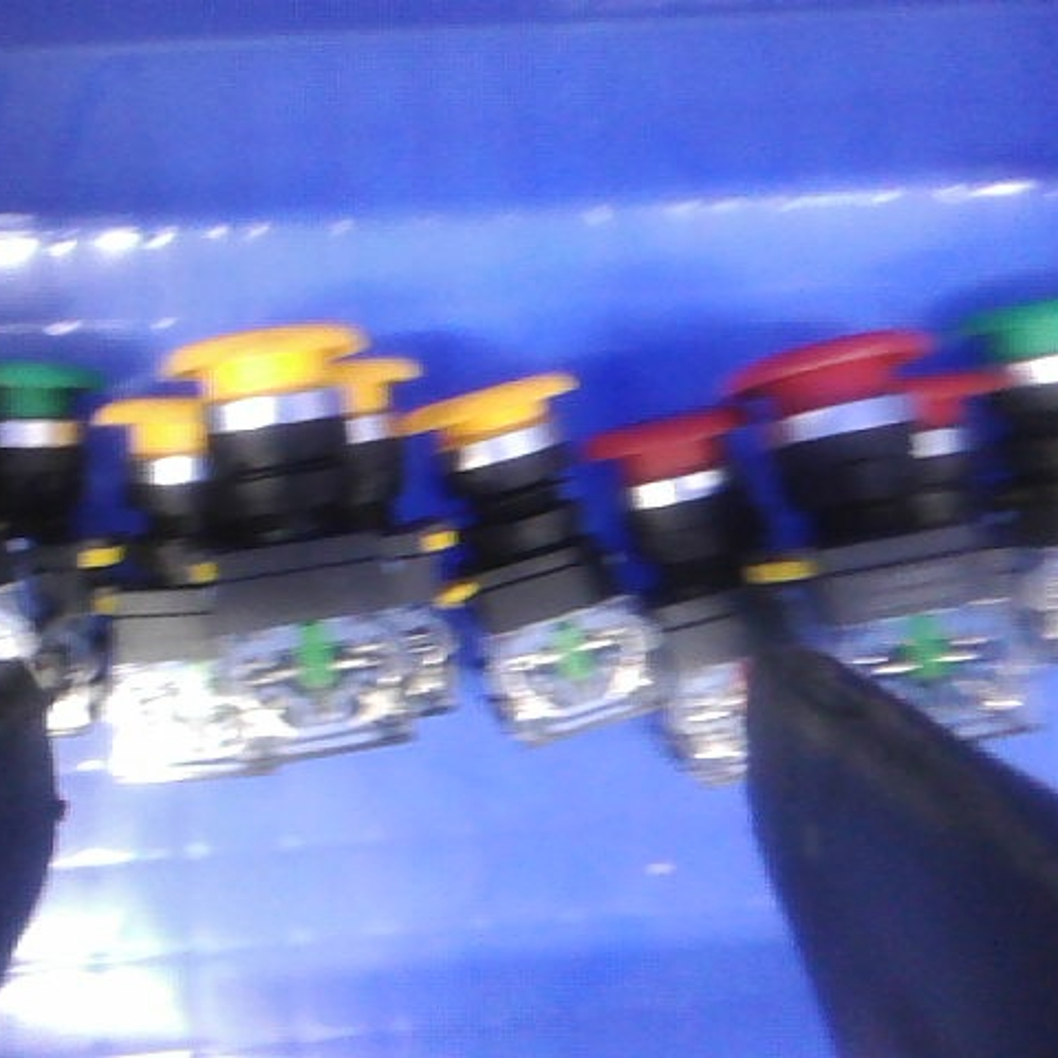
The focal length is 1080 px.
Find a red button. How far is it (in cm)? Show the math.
Location: (847, 369)
Edge pixels: (824, 343), (838, 401)
Size in the image = sqrt((838 - 824)^2 + (401 - 343)^2) = 60 px
True size: about 1.1 cm
Depth = focal length * true size / size in the image = 1080 * 1.1 / 60 = 19.8 cm
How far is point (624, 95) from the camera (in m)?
0.260
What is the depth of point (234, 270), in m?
0.253
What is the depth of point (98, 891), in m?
0.248
